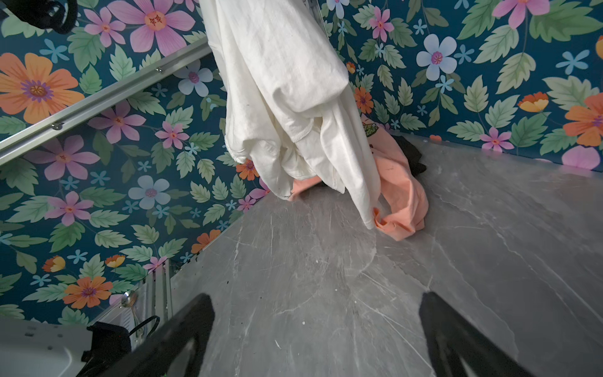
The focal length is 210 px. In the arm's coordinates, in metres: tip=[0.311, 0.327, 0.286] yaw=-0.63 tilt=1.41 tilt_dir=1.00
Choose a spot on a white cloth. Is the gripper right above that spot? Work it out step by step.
White cloth: pixel (294, 124)
Where the gripper would land: below the picture
Gap right in the picture ≈ -0.021 m
Gap up in the picture ≈ 0.201 m
Picture right, in the arm's axes = (cos(yaw), sin(yaw)) = (cos(-0.63), sin(-0.63)) = (0.808, -0.589)
Picture up, in the arm's axes = (-sin(yaw), cos(yaw)) = (0.589, 0.808)
Move = gap right * picture right + gap up * picture up = -0.021 * (0.808, -0.589) + 0.201 * (0.589, 0.808) = (0.101, 0.175) m
Target = tip + move = (0.311, 0.327) + (0.101, 0.175) = (0.412, 0.502) m
Distance to move = sqrt(0.101^2 + 0.175^2) = 0.202 m
Lined up (within 0.02 m)? 0.202 >= 0.02, so no
